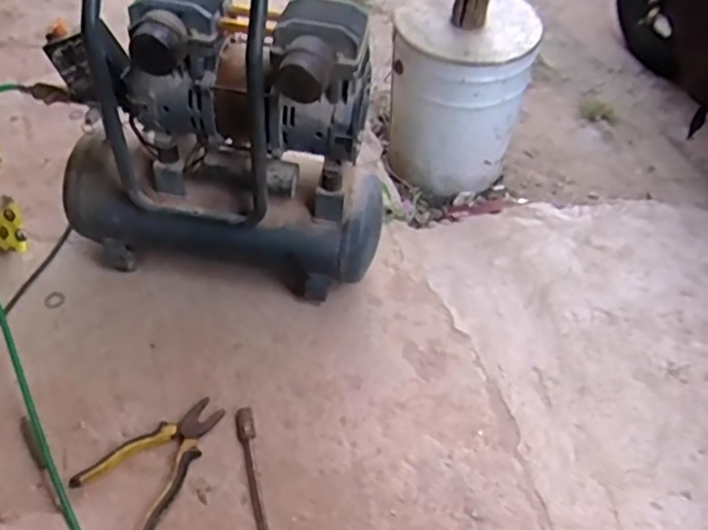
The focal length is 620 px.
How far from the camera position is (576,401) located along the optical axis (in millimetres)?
920

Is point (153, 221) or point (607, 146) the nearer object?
point (153, 221)

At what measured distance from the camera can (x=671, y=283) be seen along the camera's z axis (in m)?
1.16

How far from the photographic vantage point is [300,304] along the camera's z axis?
972 millimetres

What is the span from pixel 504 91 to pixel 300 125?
61.6 cm

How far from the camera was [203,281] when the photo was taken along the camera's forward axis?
98.2 centimetres

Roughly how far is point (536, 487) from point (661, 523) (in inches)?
6.65

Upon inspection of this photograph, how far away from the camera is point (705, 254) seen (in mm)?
1254

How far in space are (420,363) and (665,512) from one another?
0.38 metres

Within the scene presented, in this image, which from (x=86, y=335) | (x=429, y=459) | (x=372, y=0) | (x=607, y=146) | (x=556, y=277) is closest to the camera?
(x=429, y=459)

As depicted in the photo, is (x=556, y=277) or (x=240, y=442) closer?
(x=240, y=442)

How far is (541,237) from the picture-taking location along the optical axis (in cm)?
118.1

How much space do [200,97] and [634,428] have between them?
76.3cm

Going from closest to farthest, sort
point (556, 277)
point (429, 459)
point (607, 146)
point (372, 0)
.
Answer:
point (429, 459)
point (556, 277)
point (607, 146)
point (372, 0)

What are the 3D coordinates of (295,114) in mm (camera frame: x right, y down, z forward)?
(-72, -185, 758)

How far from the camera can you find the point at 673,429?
3.027ft

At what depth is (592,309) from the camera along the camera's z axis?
1.07 metres

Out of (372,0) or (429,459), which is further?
(372,0)

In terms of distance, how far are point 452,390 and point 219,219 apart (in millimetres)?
410

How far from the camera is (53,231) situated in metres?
1.04

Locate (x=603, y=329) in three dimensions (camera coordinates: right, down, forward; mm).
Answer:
(416, 108, 1035)

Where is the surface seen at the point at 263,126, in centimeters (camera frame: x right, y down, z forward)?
(-11.0, -17.0, 75.6)

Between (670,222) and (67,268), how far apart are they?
3.889 ft
